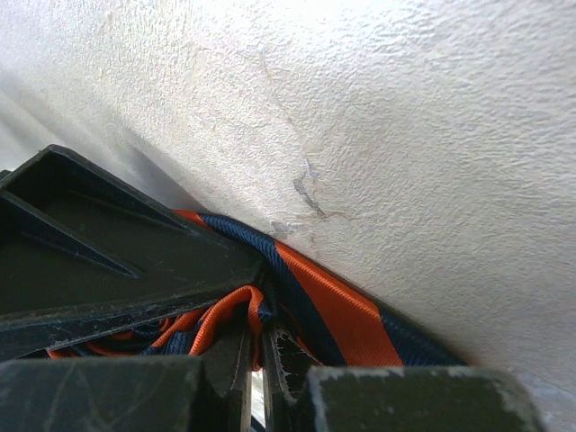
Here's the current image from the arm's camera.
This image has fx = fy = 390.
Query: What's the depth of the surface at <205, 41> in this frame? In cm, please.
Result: 8.6 cm
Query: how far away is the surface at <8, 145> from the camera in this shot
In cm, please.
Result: 26.3 cm
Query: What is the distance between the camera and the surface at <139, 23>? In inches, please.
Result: 3.8 in
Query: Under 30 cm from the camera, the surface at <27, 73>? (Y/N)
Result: Y
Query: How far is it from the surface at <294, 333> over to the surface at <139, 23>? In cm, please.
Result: 9.9 cm
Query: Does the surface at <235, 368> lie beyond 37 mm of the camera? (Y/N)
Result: Y
